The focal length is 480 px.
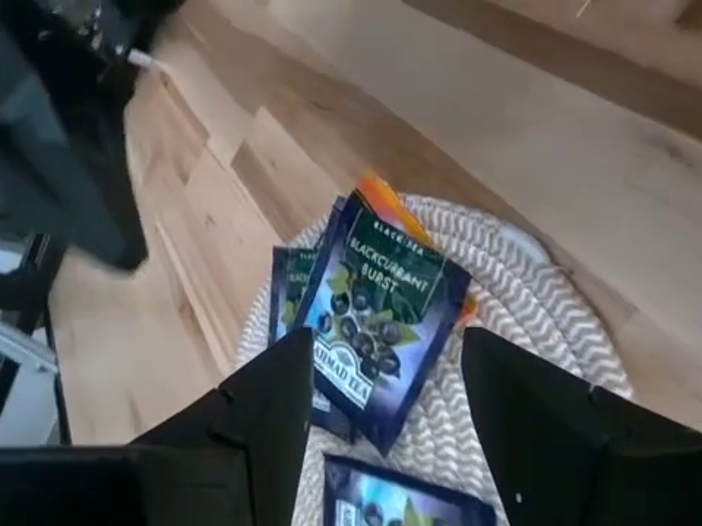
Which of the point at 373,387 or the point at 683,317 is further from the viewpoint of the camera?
the point at 373,387

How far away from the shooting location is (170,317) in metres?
0.329

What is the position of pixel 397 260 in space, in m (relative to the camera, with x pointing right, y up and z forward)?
(0.016, 0.001, 0.167)

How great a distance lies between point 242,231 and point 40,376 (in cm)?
40.5

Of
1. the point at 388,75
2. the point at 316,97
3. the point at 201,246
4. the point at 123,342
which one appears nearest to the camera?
the point at 388,75

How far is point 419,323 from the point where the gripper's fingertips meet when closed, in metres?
0.054

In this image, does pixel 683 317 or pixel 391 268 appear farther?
pixel 391 268

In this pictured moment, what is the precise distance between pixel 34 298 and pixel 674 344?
0.614 metres

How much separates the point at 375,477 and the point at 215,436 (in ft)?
0.427

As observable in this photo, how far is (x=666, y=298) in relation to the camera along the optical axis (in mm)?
130

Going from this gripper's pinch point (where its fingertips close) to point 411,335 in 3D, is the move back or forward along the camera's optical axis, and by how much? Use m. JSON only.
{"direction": "forward", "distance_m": 0.054}

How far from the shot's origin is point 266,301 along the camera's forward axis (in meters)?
0.242

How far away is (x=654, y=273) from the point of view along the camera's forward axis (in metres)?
0.132

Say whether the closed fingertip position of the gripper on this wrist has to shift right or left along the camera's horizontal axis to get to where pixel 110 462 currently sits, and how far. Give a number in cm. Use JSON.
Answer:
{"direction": "left", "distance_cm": 2.8}

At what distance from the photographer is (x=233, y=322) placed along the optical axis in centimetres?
27.5

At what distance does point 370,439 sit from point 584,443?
0.123 m

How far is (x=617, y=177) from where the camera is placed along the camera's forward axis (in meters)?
0.143

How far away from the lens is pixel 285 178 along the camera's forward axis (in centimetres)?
25.9

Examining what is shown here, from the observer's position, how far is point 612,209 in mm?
143

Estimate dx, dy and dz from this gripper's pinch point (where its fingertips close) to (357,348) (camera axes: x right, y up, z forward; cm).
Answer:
(-0.8, -1.3, 6.7)

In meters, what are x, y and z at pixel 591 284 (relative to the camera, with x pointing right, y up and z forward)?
(0.073, -0.006, 0.144)

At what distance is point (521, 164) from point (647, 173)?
0.129 feet

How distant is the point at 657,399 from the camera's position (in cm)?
12.8

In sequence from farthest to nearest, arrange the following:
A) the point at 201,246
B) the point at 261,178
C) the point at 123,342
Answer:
the point at 123,342 → the point at 201,246 → the point at 261,178

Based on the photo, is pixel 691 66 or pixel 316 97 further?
pixel 316 97

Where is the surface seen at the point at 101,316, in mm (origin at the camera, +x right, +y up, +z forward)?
(-224, -48, 423)

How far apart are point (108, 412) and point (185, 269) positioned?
15.3 centimetres
